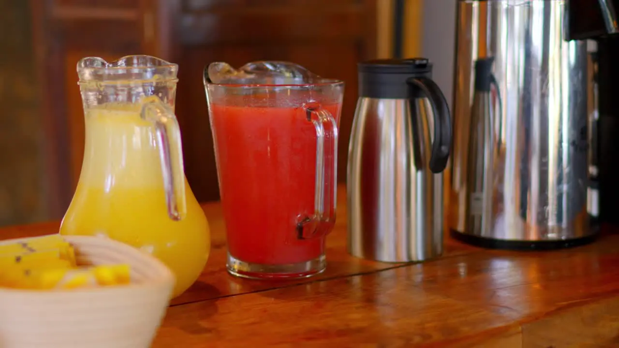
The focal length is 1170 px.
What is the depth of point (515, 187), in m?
1.434
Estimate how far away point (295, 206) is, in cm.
129.6
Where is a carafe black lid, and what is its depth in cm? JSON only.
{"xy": [390, 77], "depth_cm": 135.4}
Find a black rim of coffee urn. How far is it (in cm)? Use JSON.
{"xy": [521, 243], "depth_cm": 143.8}
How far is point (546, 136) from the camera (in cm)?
142.5
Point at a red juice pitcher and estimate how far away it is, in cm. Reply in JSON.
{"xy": [274, 165], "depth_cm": 128.1}
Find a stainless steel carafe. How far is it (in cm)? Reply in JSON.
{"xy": [397, 162], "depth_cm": 136.1}
